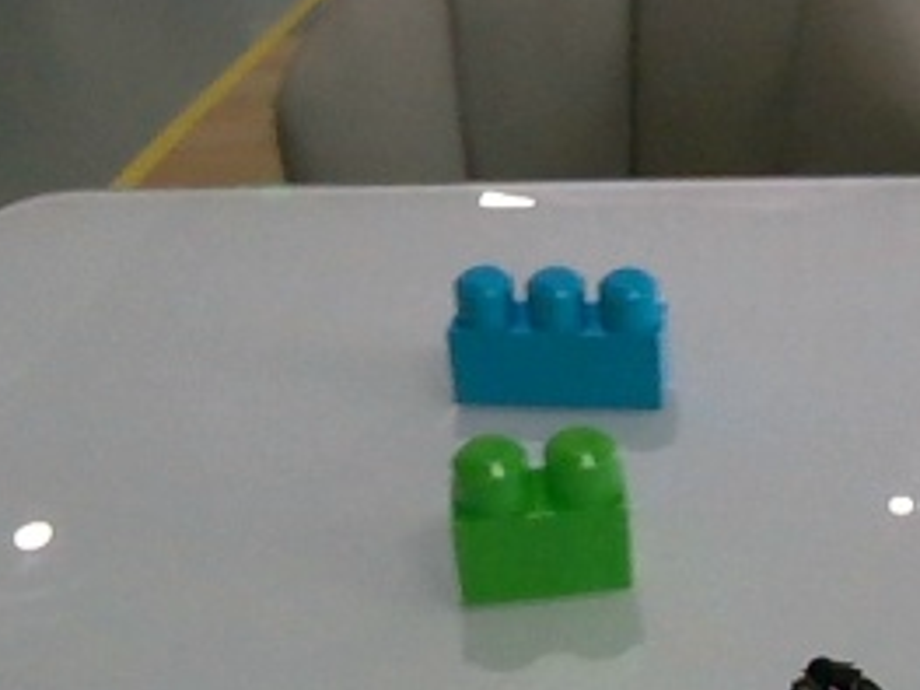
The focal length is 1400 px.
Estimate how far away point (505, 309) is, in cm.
61.0
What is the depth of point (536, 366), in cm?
61.8
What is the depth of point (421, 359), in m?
0.679
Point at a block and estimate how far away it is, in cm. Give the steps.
Location: (543, 352)
Endpoints: (449, 337), (662, 337)
Size in pixels = 662 - 449 = 213 px
True size: about 9.4 cm
Distance from the camera = focal length * true size / size in pixels = 1400 * 9.4 / 213 = 61.8 cm
